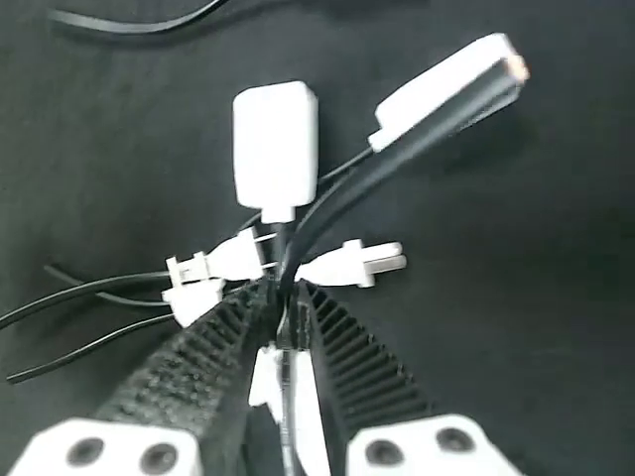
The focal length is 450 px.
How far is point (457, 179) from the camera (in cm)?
19.3
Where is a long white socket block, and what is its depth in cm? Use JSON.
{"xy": [446, 84], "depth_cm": 17.2}
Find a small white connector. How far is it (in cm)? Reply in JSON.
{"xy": [203, 278], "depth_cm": 20.5}
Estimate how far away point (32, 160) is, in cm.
23.2
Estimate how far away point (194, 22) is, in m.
0.214
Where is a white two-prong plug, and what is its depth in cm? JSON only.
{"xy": [353, 266], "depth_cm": 18.8}
